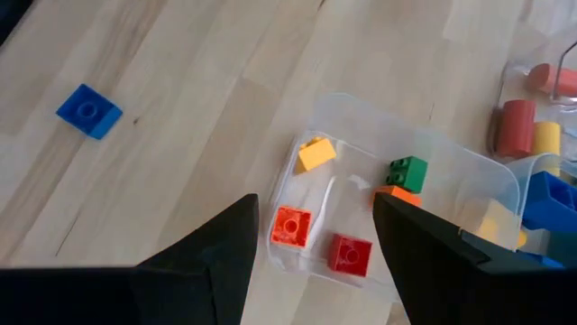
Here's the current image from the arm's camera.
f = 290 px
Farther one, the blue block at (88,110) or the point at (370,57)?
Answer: point at (370,57)
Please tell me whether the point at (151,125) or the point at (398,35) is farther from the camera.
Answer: point at (398,35)
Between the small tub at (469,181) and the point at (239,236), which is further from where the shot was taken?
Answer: small tub at (469,181)
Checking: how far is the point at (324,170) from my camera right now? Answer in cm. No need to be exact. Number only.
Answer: 30
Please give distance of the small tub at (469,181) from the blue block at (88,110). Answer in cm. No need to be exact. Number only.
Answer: 38
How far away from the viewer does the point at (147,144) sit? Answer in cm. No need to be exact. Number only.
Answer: 26
